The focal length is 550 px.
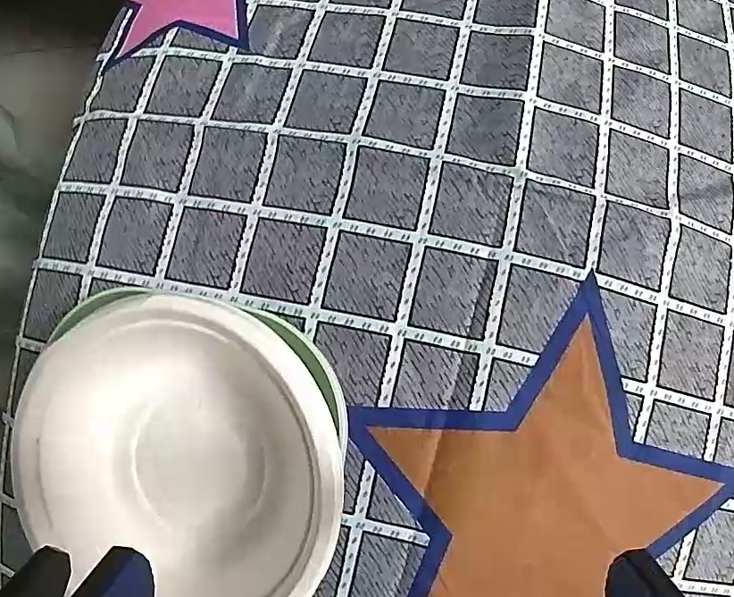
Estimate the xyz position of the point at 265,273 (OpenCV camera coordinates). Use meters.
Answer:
(-0.045, -0.012, 0.244)

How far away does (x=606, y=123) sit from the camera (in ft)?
0.782

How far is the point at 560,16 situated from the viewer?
24.9 centimetres

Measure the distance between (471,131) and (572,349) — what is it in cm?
10.8

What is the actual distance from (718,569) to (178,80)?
0.365 meters

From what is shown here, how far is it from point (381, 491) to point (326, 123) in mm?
169

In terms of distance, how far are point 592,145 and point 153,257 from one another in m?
0.214

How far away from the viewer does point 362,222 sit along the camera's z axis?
0.242 metres

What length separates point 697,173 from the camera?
0.233m

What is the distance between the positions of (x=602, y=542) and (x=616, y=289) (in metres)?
0.112

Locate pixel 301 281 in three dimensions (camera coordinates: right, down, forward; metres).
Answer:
(-0.029, -0.008, 0.241)

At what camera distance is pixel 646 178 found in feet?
0.766

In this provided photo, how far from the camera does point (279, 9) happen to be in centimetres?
27.0

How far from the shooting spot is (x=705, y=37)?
24.3cm

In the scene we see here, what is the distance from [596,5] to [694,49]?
0.059 meters

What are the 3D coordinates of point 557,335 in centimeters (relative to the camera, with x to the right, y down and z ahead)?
(8.1, 1.4, 22.4)

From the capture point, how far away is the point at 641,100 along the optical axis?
0.786 ft

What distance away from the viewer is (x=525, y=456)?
0.216 metres
